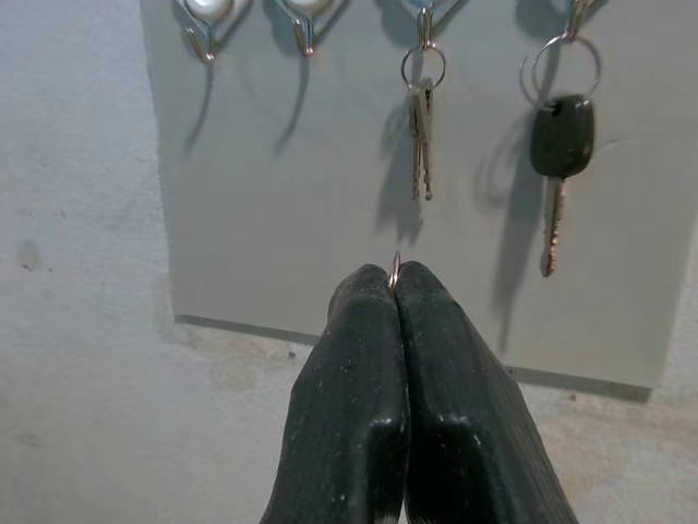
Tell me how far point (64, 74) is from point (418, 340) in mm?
333

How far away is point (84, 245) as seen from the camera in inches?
12.94

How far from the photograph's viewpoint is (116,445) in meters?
0.377

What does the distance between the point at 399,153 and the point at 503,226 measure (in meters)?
0.064

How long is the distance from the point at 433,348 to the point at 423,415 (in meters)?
0.011

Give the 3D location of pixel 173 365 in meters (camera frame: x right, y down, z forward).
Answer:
(-0.132, 0.083, 0.328)

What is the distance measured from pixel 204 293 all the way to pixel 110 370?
0.130m

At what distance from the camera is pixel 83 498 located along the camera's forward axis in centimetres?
41.4

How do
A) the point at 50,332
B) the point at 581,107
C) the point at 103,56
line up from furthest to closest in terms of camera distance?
the point at 50,332 → the point at 103,56 → the point at 581,107

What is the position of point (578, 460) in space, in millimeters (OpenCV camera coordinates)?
(127, 114, 240)

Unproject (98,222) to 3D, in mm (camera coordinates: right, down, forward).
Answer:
(-183, -24, 318)

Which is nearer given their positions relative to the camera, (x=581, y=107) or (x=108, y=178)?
(x=581, y=107)

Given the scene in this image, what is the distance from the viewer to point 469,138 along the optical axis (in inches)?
8.35

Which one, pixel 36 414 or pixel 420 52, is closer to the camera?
pixel 420 52

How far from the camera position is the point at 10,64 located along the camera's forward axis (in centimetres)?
30.9

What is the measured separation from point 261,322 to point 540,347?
0.554 ft

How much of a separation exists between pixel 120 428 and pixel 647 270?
15.70 inches

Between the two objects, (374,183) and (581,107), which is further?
(374,183)

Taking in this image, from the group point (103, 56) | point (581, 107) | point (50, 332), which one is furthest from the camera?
point (50, 332)

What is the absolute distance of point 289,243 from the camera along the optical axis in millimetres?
264

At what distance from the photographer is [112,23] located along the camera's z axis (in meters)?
0.272

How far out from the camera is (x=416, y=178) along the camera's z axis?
224 mm

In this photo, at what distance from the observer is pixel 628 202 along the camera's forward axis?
19.6 centimetres
